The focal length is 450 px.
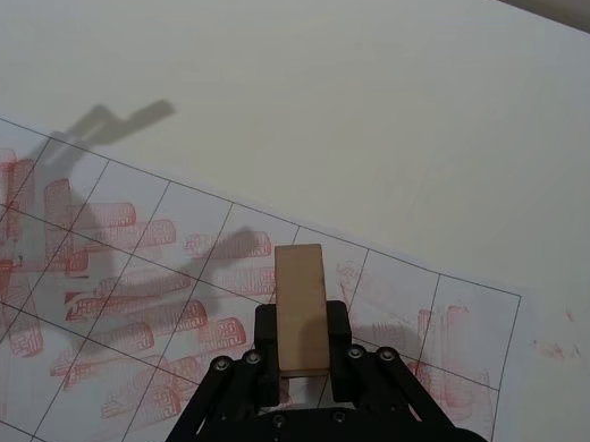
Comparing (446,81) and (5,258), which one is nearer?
(5,258)

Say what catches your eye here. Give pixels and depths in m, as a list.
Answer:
- stamp (301, 285): 0.167 m

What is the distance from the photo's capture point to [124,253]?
203 mm

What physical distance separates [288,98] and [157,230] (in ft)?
0.303

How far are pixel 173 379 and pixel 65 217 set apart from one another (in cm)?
9.2

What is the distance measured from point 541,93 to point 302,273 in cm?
16.2

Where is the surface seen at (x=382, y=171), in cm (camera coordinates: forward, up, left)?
(21.2, 2.4, -4.2)

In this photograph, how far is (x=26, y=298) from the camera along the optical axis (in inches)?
7.75

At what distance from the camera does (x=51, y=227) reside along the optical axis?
207 mm

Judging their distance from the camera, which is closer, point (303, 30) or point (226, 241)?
point (226, 241)

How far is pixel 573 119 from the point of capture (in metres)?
0.222

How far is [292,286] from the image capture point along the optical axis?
167 mm

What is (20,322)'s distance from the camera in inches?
7.62

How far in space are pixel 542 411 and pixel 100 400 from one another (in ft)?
0.586

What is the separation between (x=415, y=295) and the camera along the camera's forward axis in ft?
0.637

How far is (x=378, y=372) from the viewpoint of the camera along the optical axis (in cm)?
14.3

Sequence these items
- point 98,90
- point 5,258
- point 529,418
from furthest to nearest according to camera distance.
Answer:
point 98,90
point 5,258
point 529,418

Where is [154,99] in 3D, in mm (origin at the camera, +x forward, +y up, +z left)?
(226, 63, 72)
